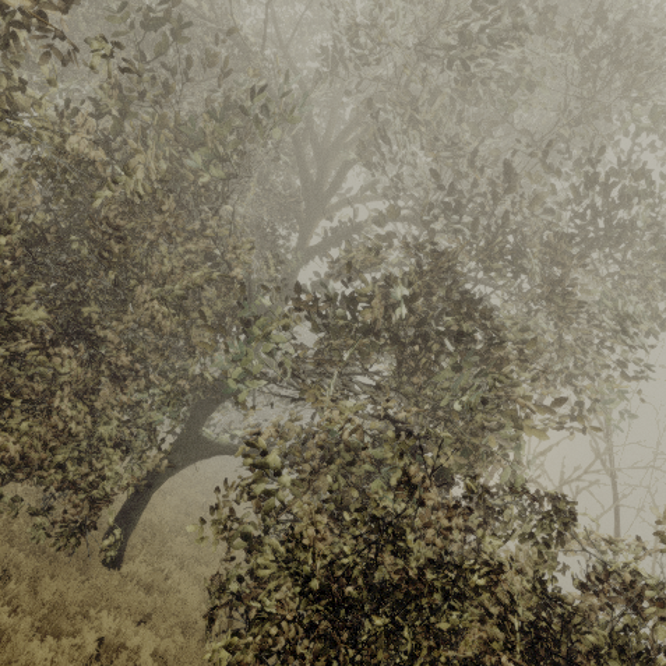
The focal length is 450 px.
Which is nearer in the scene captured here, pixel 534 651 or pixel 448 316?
pixel 534 651

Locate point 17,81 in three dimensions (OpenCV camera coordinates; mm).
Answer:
(-3303, -2634, 4527)

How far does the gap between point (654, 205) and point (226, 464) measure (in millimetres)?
27142

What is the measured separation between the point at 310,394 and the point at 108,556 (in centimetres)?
393

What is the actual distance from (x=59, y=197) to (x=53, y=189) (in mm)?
797

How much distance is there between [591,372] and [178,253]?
20.7 ft

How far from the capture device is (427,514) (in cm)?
309

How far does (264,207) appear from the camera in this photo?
10.1m

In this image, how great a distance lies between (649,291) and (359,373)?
4.15 m

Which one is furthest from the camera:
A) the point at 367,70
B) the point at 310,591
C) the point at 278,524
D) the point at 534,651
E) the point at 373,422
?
the point at 367,70

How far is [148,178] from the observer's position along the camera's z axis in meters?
5.24

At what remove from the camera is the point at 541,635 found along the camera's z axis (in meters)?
3.35

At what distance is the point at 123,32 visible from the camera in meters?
5.10

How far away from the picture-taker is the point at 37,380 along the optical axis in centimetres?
603

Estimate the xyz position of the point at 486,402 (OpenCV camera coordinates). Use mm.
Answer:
(1348, 608, 3988)

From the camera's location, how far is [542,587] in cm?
323

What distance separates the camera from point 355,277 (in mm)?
7123

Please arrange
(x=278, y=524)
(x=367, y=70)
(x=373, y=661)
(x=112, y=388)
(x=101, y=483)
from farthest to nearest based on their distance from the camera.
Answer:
(x=367, y=70)
(x=112, y=388)
(x=101, y=483)
(x=278, y=524)
(x=373, y=661)

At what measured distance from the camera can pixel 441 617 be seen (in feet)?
10.4

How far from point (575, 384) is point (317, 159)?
285 inches

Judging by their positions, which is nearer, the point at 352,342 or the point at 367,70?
the point at 352,342

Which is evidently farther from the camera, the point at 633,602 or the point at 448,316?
the point at 448,316

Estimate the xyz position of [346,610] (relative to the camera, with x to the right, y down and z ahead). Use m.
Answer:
(0.09, 1.86, 3.05)
